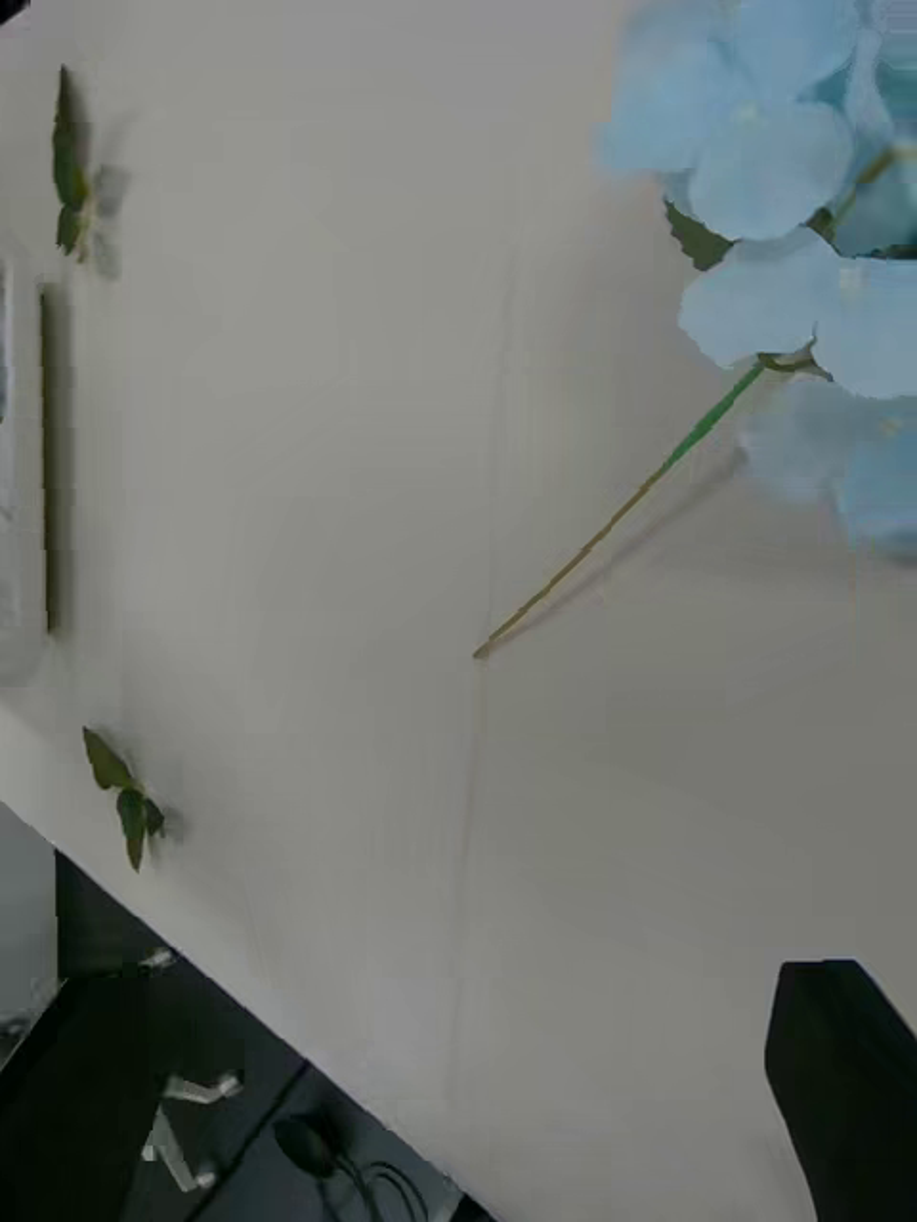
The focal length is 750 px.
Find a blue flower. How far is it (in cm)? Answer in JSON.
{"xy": [736, 100], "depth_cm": 17.6}
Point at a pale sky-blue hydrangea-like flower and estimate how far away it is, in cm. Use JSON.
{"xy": [860, 325], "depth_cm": 16.3}
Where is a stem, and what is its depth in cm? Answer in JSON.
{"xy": [755, 371], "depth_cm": 25.5}
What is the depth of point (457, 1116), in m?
0.408
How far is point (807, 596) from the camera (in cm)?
26.2
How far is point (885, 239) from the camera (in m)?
0.166
